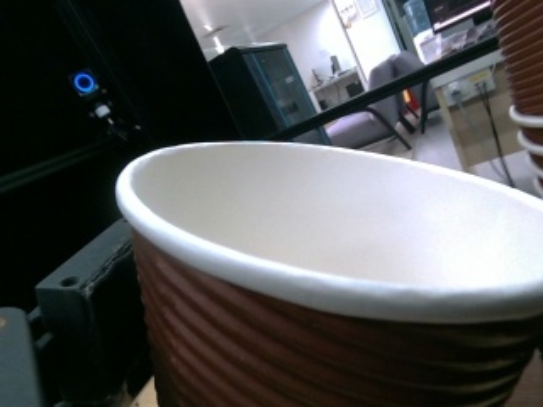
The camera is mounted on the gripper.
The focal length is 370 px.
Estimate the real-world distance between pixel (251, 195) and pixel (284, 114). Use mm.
~1495 mm
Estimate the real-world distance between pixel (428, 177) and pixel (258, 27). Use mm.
~4760 mm
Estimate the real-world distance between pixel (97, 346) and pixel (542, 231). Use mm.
~92 mm
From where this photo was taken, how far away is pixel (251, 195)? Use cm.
12.4 cm.
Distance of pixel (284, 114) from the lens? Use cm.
It's roughly 157.0 cm from the lens.
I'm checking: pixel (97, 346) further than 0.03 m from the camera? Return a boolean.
True
